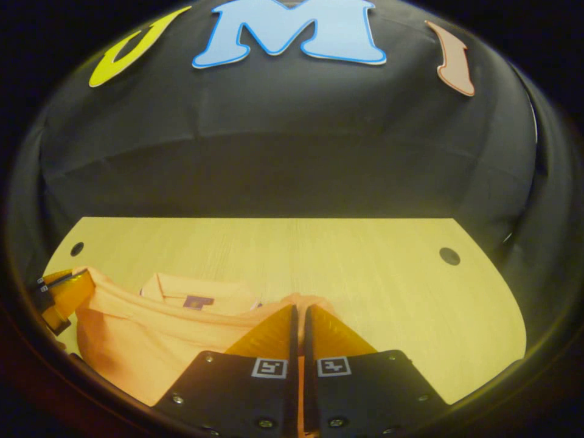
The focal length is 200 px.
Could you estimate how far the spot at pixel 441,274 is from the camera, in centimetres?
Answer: About 26.6 centimetres.
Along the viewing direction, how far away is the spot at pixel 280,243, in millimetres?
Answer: About 336 millimetres.
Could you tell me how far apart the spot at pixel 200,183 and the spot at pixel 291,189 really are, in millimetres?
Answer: About 188 millimetres.
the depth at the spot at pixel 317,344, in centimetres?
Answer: About 8.4 centimetres.
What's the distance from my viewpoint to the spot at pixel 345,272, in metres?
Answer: About 0.284 metres.
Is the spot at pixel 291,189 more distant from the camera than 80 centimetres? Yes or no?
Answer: No.
